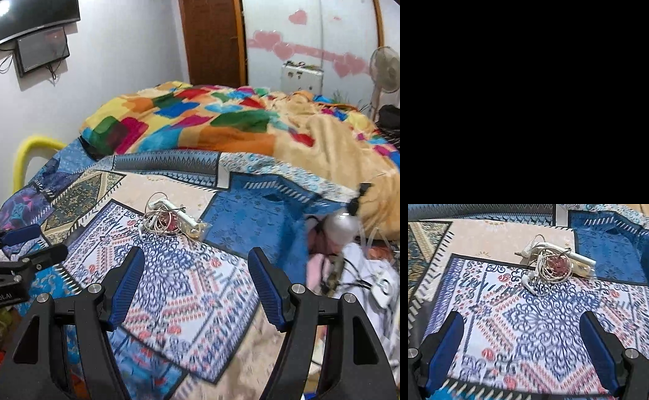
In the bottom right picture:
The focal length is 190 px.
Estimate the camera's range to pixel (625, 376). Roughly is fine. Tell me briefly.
Roughly 71 millimeters from the viewpoint.
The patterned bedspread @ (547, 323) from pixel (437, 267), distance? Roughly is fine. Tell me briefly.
approx 172 millimeters
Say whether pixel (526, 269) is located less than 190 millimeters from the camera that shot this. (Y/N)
N.
